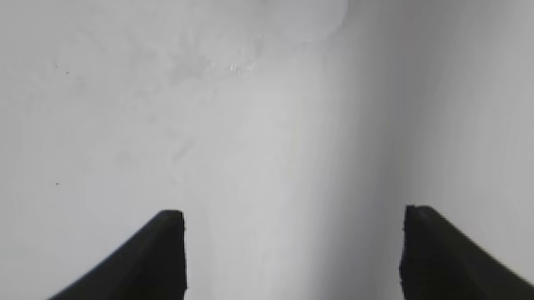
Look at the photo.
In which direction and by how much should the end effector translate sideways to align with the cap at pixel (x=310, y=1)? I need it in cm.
right 1

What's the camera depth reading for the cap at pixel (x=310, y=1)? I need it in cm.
23

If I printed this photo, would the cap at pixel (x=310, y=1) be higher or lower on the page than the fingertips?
higher

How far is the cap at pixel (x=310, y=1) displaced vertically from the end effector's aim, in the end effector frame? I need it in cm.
up 4

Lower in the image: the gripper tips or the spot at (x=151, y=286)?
the spot at (x=151, y=286)

